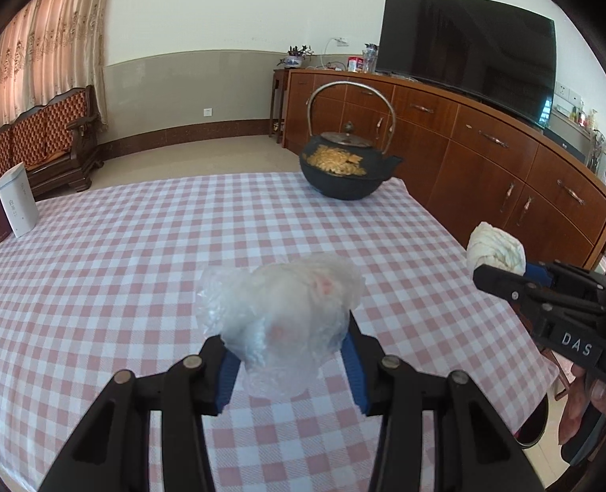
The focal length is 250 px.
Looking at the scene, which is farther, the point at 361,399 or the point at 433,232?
the point at 433,232

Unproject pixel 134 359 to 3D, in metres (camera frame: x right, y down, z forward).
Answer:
(-0.135, 0.091, 0.145)

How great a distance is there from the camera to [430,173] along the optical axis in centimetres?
96.8

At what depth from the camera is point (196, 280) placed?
22.4cm

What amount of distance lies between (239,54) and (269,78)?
0.43 m

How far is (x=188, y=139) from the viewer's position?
6.841 feet

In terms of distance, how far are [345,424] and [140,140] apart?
2.60 m

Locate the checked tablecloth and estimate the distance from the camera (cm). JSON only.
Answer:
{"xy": [138, 242], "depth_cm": 25.6}

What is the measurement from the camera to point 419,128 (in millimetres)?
942

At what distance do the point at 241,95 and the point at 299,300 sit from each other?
259.1cm

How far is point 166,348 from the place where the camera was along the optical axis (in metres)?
0.16

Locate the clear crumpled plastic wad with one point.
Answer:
[281, 301]

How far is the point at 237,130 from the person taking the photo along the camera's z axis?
228.4cm

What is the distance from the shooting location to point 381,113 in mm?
1106

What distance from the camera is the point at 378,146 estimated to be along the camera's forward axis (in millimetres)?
1199

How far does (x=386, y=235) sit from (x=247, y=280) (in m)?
0.27

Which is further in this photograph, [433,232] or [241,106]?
[241,106]

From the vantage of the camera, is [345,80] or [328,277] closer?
[328,277]

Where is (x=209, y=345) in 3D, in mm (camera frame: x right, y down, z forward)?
(-35, 38, 81)
